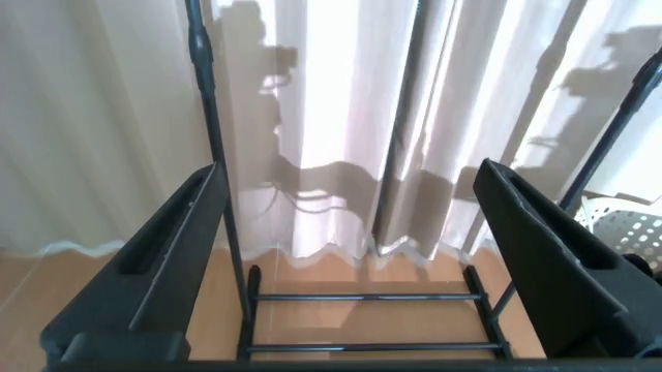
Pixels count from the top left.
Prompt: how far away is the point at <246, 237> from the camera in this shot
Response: 1191 mm

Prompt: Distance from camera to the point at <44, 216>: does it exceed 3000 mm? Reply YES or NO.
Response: NO

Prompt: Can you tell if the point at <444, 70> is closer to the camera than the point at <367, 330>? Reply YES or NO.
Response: YES

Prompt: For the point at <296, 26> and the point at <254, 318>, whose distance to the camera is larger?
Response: the point at <254, 318>

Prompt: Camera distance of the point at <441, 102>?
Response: 885 mm

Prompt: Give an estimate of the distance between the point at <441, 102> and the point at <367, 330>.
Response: 703 mm

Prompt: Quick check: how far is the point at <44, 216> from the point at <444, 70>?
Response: 1312 mm

